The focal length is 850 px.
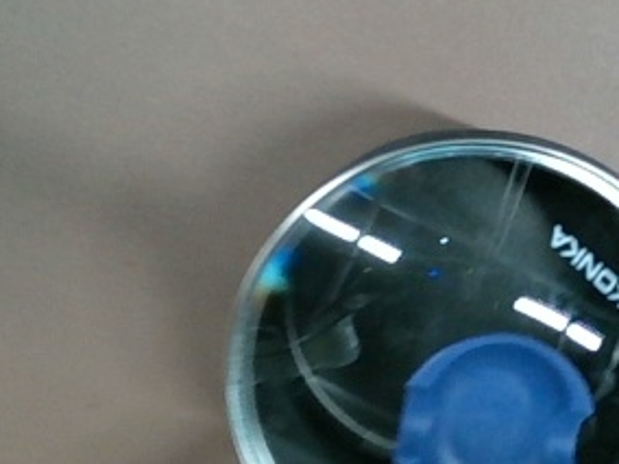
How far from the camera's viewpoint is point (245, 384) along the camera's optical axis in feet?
0.96

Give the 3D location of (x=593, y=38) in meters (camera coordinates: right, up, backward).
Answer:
(0.121, 0.083, -0.348)

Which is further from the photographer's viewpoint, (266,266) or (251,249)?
(251,249)

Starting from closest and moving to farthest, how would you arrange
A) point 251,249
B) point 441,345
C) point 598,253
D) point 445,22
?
point 598,253 < point 441,345 < point 445,22 < point 251,249

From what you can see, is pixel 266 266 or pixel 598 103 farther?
pixel 598 103

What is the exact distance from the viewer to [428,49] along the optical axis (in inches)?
13.94

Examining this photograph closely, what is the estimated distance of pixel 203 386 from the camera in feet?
1.27

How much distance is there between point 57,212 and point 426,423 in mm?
201

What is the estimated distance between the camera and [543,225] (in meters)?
0.28

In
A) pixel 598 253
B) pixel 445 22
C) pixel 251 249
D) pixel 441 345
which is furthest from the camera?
pixel 251 249

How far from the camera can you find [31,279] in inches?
15.13

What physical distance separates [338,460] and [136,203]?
143mm

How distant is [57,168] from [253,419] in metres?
0.15

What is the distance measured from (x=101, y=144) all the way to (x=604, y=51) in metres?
0.22

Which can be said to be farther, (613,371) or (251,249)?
(251,249)

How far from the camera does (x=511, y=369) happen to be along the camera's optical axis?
0.25 meters

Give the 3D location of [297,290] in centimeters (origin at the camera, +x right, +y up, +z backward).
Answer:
(-0.3, -2.1, -29.9)

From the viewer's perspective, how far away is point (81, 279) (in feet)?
1.25

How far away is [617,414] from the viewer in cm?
29.1

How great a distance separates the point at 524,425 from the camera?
0.25 meters

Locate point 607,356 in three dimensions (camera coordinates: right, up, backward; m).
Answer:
(0.106, -0.044, -0.288)

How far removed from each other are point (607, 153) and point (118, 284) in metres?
0.22

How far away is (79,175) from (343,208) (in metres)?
0.14
